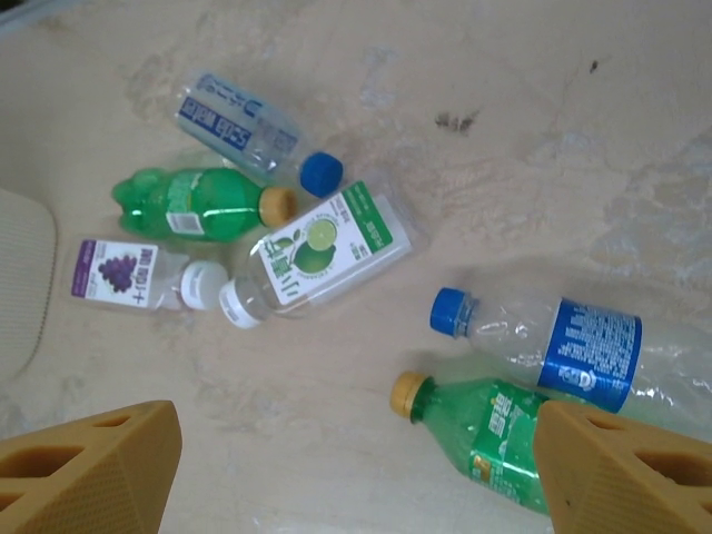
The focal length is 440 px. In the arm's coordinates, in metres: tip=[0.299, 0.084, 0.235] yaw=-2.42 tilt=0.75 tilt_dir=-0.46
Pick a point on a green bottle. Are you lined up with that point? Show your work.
Green bottle: pixel (490, 428)
Spot straight below the gripper: (464, 380)
Offset right in the picture ≈ 0.016 m
Offset up in the picture ≈ -0.025 m
Picture right, in the arm's axes = (cos(yaw), sin(yaw)) = (cos(-2.42), sin(-2.42)) = (-0.751, -0.661)
Picture up, in the arm's axes = (-sin(yaw), cos(yaw)) = (0.661, -0.751)
Move = offset right * picture right + offset up * picture up = 0.016 * (-0.751, -0.661) + (-0.025) * (0.661, -0.751) = (-0.029, 0.008) m
Goal = tip + move = (0.299, 0.084) + (-0.029, 0.008) = (0.270, 0.092) m
Length of the move = sqrt((-0.029)^2 + 0.008^2) = 0.030 m
Lined up (within 0.02 m)? 0.030 >= 0.02, so no
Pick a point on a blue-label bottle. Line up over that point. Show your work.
Blue-label bottle: pixel (556, 339)
Spot straight below the gripper: (464, 380)
Offset right in the picture ≈ 0.054 m
Offset up in the picture ≈ 0.023 m
Picture right, in the arm's axes = (cos(yaw), sin(yaw)) = (cos(-2.42), sin(-2.42)) = (-0.751, -0.661)
Picture up, in the arm's axes = (-sin(yaw), cos(yaw)) = (0.661, -0.751)
Move = offset right * picture right + offset up * picture up = 0.054 * (-0.751, -0.661) + 0.023 * (0.661, -0.751) = (-0.025, -0.053) m
Goal = tip + move = (0.299, 0.084) + (-0.025, -0.053) = (0.274, 0.031) m
Length of the move = sqrt((-0.025)^2 + (-0.053)^2) = 0.059 m
Lined up before the move (within 0.02 m)? 0.059 >= 0.02, so no
